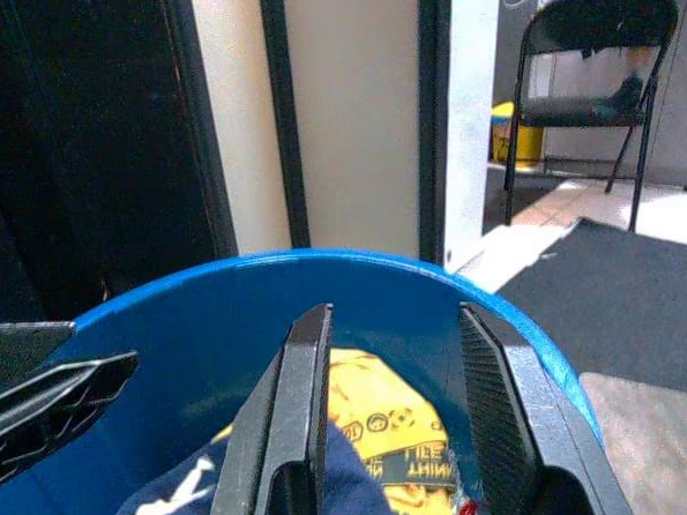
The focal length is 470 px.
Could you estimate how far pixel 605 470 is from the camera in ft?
0.215

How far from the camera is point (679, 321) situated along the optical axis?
102.7cm

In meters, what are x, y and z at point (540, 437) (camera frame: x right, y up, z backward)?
(0.029, -0.026, -0.068)

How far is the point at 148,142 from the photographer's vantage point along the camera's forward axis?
0.338m

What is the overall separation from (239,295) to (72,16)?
0.671 feet

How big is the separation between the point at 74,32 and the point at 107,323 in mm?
180

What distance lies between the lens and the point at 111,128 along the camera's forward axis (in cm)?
31.8

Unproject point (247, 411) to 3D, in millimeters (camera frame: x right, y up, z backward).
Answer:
(-16, -25, -77)

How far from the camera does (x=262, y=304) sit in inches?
14.08

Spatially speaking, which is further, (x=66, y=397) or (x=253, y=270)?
(x=253, y=270)

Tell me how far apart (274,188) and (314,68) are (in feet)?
0.780

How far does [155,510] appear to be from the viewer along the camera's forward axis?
0.872 ft

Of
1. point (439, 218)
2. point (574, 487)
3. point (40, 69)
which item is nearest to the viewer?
point (574, 487)

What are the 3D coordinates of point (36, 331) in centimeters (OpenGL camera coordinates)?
(-11.3, -2.7, -17.4)

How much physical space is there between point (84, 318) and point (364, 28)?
30.27 inches

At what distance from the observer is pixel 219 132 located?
0.752 meters

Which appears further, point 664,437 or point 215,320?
point 664,437

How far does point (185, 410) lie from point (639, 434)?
752mm

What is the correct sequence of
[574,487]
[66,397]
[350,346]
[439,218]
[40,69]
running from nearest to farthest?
[574,487] < [66,397] < [40,69] < [350,346] < [439,218]

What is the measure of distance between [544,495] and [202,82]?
2.167 ft

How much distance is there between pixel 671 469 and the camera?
2.295 feet

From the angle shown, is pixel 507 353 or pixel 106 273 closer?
pixel 507 353

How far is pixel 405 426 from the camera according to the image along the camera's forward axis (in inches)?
12.55
